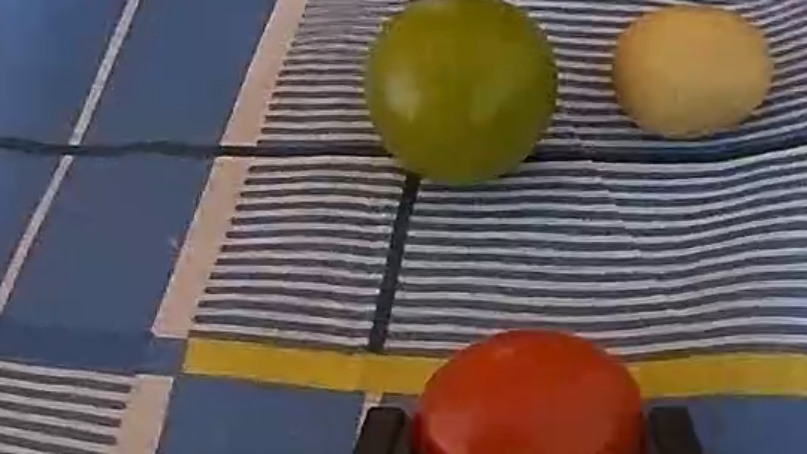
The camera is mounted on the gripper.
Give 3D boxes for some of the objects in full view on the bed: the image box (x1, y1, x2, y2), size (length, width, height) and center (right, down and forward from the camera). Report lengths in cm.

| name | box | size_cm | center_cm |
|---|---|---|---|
| small beige potato | [611, 4, 771, 139] | [2.7, 1.7, 1.6] | [5.0, -2.6, 15.5] |

